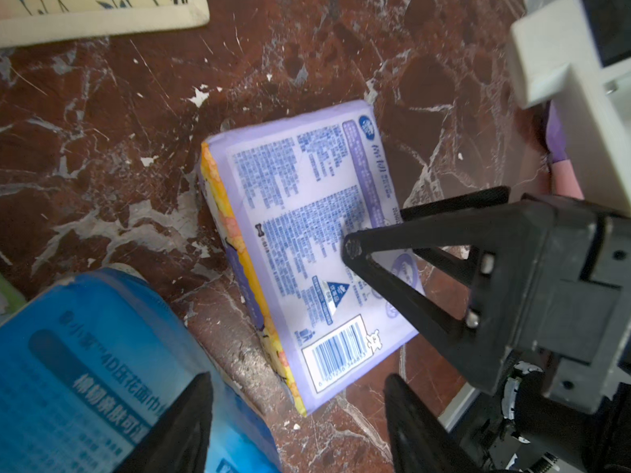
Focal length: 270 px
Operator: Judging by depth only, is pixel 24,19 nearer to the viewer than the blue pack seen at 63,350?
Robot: no
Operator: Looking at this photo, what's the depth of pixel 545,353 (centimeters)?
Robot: around 10.6 cm
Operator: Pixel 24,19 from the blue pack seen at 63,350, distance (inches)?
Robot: around 6.2 in
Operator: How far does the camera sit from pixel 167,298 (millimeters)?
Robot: around 158 mm
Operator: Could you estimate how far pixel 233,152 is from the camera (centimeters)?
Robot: around 12.2 cm
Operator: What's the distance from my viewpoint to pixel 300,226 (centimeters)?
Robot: around 13.4 cm
